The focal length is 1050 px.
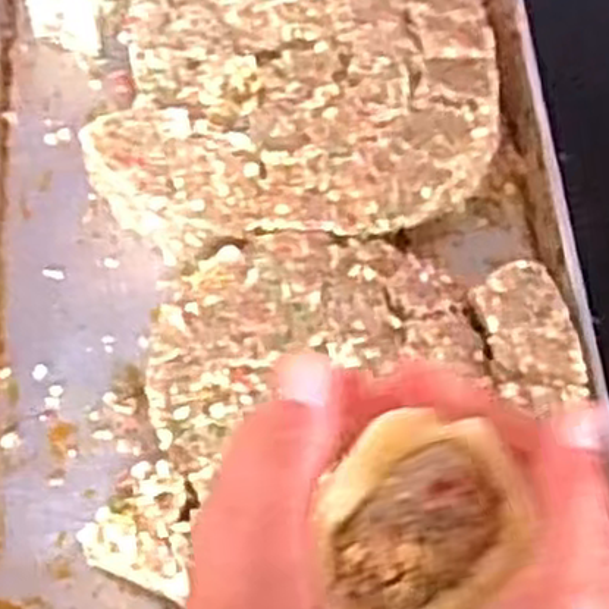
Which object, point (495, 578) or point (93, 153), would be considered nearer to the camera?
point (495, 578)

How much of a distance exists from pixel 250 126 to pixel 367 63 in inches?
3.99

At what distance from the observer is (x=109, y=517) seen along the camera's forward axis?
0.579 m

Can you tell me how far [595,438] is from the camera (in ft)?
2.075

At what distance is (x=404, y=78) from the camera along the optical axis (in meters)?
0.750

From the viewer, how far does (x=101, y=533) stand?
57.7 centimetres

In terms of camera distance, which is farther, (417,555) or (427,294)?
(427,294)

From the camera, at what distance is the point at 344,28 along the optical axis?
0.771 metres

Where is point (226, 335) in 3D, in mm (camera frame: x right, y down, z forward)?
(-48, 19, 645)

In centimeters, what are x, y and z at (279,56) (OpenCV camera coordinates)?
(-1.8, -17.4, 75.3)

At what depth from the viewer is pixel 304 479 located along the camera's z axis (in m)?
0.323

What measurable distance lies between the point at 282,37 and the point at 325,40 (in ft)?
0.100

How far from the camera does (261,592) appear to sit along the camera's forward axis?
305 mm

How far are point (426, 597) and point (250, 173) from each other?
0.413 m

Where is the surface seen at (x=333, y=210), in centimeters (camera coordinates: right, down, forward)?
(1.9, -6.1, 69.6)

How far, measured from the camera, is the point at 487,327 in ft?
2.157

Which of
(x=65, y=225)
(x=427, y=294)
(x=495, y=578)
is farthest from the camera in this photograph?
(x=65, y=225)

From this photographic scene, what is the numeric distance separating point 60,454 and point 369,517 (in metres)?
0.358

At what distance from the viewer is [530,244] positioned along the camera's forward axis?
746 millimetres

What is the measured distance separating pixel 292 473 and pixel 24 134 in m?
0.525

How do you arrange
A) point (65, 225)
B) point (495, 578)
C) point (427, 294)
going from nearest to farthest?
point (495, 578)
point (427, 294)
point (65, 225)

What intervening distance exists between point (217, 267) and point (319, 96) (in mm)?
152

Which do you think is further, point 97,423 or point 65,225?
point 65,225
